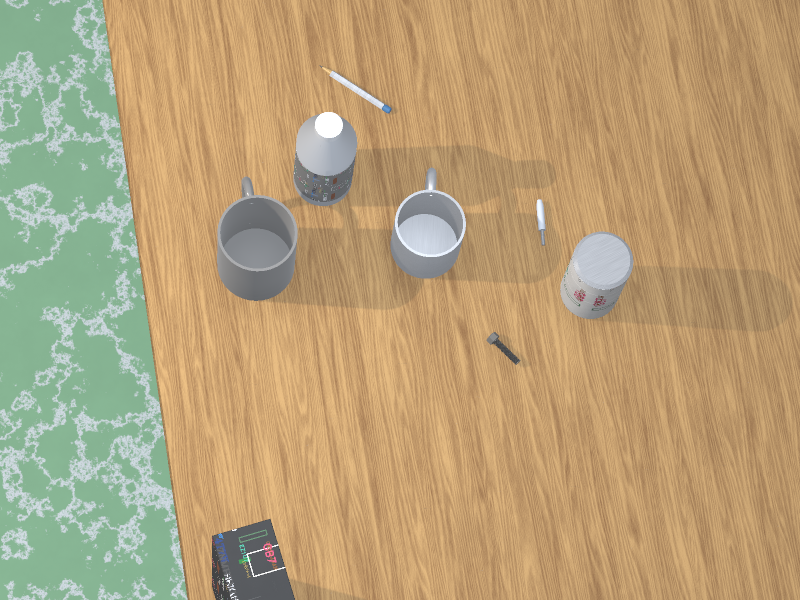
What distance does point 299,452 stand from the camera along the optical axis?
9.759 feet

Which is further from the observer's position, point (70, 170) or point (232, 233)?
point (70, 170)

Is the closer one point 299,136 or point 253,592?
point 253,592

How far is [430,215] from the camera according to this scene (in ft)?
10.038

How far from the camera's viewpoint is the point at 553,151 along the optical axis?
3096 millimetres

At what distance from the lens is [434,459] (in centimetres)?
298.2

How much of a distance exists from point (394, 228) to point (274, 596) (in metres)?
0.512

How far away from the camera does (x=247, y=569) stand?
265.4 cm

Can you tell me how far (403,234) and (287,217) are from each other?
0.161 m

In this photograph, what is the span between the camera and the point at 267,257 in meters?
3.032

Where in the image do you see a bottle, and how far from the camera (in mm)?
(324,159), 2933 mm

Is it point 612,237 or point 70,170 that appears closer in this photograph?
point 612,237

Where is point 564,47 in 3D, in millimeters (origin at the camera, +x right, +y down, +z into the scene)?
(191, -293, 3134)

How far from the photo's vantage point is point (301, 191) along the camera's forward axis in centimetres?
304.2

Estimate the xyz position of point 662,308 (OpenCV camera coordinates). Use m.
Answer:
(0.296, 0.010, 3.050)

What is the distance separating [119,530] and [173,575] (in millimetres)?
100

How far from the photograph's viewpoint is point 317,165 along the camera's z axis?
115.74 inches

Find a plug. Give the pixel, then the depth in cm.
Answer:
(541, 220), 306.2 cm

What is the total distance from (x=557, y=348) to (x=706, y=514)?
0.248 metres
